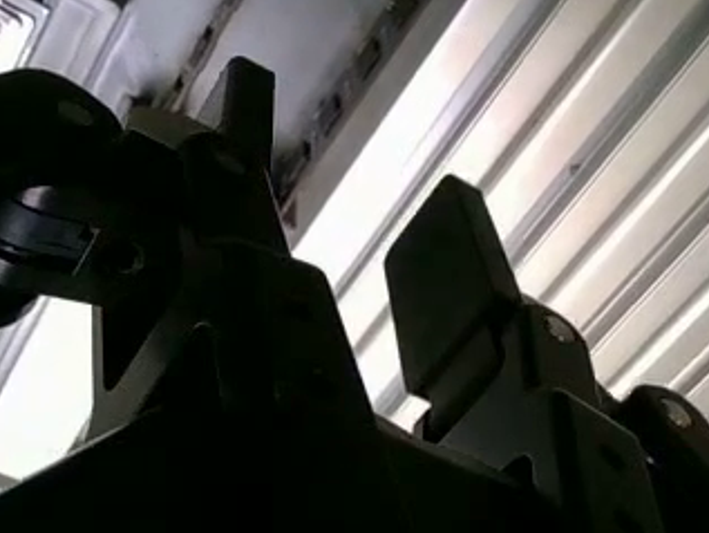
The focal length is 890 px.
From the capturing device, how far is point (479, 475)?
9.1 centimetres

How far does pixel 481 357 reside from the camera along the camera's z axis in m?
0.124

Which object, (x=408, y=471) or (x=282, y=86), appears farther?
(x=282, y=86)

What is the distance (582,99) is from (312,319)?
172 mm

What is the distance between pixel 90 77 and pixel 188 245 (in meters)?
0.138

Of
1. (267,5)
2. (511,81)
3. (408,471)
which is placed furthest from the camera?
(511,81)

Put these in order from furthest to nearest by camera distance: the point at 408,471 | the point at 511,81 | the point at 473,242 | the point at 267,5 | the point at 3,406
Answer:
the point at 3,406 > the point at 511,81 > the point at 267,5 > the point at 473,242 > the point at 408,471

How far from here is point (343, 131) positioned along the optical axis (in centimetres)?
23.6

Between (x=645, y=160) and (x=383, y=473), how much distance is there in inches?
7.88

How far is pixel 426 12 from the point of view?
0.729 feet

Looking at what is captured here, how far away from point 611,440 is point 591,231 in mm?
175

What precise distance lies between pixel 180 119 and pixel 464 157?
0.136 m

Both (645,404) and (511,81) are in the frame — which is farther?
(511,81)

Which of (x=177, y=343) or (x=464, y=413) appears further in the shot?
(x=464, y=413)

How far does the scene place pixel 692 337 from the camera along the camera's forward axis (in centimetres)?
28.9

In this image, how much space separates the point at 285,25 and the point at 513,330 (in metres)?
0.125

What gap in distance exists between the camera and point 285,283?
0.094 metres

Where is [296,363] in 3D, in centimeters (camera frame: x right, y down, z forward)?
(-0.5, 0.9, 8.3)

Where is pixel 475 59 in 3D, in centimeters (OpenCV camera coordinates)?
(3.2, -5.5, 23.3)

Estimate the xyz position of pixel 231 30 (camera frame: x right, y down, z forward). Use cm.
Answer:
(-3.1, -6.0, 21.9)

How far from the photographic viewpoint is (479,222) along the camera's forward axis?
0.143m

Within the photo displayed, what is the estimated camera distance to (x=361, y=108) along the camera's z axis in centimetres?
23.4

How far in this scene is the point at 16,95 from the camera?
0.102 m
